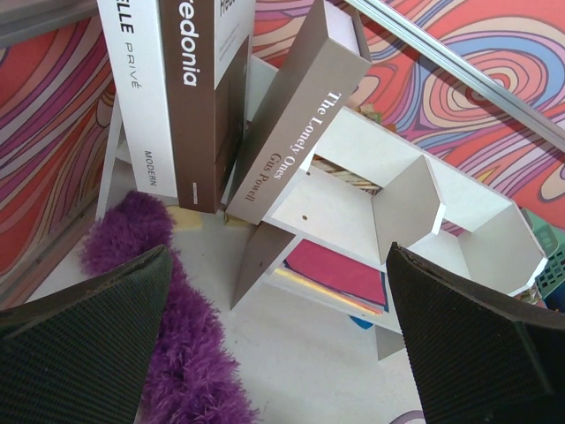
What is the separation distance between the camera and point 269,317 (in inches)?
25.04

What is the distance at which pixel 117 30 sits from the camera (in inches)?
9.88

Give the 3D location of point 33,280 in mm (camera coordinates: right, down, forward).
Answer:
(-383, 106, 528)

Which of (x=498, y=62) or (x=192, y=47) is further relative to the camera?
(x=498, y=62)

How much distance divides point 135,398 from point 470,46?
75.9 centimetres

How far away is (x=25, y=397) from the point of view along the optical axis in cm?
6.6

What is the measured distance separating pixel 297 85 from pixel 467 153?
2.112 ft

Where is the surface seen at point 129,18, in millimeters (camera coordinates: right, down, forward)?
(-109, -138, 244)

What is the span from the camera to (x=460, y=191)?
1.767 feet

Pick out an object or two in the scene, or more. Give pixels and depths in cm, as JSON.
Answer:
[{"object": "tan book", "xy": [296, 132], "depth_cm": 32.1}, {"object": "white book", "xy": [132, 88], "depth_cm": 28.2}, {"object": "brown book", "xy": [199, 97], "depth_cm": 28.1}, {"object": "bookshelf", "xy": [402, 208], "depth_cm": 49.3}]

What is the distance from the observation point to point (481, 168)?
0.808 meters

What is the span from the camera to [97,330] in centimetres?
8.8

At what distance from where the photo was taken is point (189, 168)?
33.4cm

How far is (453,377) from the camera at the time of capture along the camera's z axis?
0.304 feet

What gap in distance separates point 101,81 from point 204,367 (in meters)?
0.422

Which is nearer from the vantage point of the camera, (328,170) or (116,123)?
(116,123)

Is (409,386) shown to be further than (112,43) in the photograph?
Yes

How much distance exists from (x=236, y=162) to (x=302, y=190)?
0.344ft
